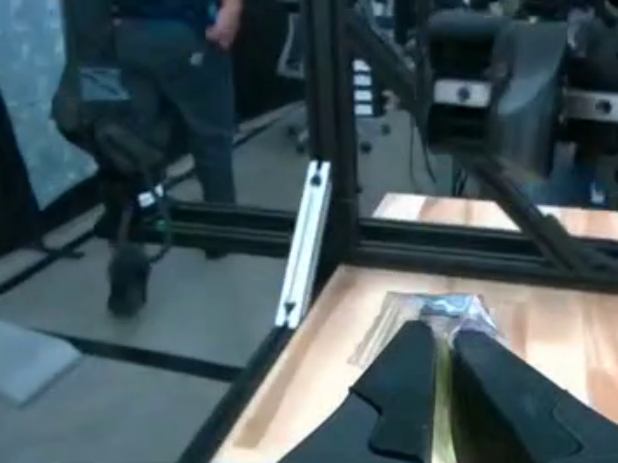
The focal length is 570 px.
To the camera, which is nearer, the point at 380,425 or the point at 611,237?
the point at 380,425

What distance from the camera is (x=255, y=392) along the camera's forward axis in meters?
0.41

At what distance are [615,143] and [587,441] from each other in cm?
18.5

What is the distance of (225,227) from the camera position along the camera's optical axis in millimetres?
638

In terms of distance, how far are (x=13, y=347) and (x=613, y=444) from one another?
0.85m

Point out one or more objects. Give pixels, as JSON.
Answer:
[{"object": "pale wrapped sweet", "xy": [441, 310]}]

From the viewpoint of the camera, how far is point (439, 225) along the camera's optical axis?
0.59 meters

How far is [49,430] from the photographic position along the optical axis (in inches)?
63.01

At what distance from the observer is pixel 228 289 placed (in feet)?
7.22

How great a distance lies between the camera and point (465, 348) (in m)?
0.09

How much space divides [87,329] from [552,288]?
6.051 ft

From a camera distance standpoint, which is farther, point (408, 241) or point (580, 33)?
point (408, 241)

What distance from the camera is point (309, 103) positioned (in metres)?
0.51

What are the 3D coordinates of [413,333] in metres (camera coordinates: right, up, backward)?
(0.018, -0.018, -0.096)

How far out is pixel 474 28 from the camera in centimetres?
22.8

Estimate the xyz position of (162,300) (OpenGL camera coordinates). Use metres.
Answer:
(-0.525, -0.255, -2.178)

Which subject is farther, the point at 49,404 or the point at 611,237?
the point at 49,404

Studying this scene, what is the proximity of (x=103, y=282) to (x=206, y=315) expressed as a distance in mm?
527
